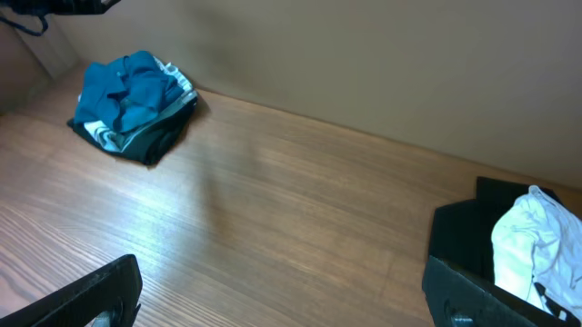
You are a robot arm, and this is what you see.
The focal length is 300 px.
Pixel (350, 33) and pixel (180, 35): which is further from the camera? Tell me briefly.
Answer: Pixel (180, 35) is further away.
What distance is pixel (264, 234) from the camera at? Tell me briefly.
Answer: About 595 mm.
Find the depth of pixel (256, 63). Tell me briefly.
Answer: It's roughly 716 mm from the lens.
Is pixel (512, 234) less than 990 mm out from the lens? Yes or no?
Answer: Yes
distance from camera to pixel (105, 195)? Tell me briefly.
Answer: Roughly 660 mm.
